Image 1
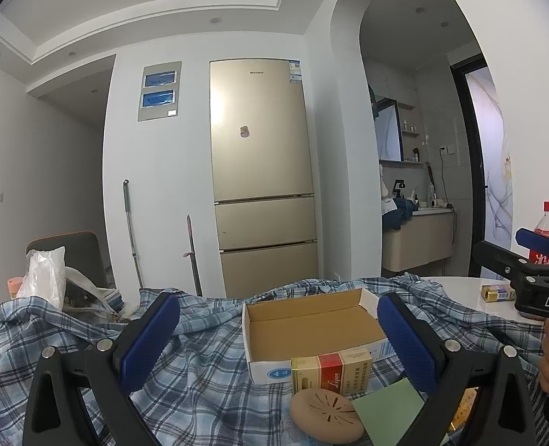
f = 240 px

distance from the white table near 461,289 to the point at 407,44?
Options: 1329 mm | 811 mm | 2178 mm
2178 mm
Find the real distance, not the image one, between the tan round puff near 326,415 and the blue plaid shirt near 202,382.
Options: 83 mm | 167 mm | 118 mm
167 mm
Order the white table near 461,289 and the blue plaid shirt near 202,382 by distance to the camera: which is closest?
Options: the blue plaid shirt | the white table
the blue plaid shirt
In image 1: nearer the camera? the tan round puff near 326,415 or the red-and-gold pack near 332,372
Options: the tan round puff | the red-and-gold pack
the tan round puff
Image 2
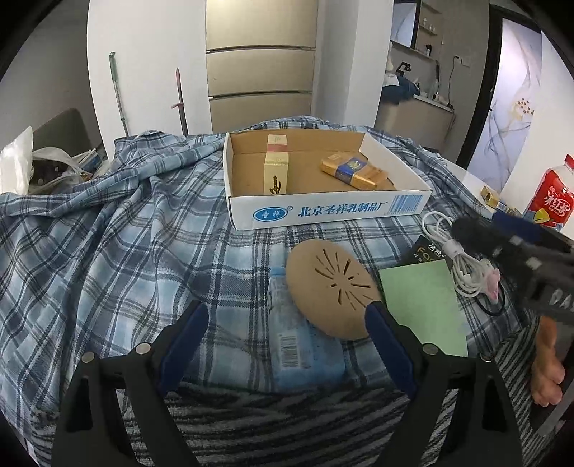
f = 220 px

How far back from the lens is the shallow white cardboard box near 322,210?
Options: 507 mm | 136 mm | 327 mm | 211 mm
211 mm
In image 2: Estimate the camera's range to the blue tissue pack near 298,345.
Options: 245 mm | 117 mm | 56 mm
117 mm
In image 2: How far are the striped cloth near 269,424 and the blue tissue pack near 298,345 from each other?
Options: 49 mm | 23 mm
49 mm
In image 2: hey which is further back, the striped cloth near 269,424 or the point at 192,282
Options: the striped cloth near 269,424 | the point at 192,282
the point at 192,282
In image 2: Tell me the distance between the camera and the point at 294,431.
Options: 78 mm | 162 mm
78 mm
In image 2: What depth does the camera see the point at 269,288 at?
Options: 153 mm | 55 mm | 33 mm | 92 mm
153 mm
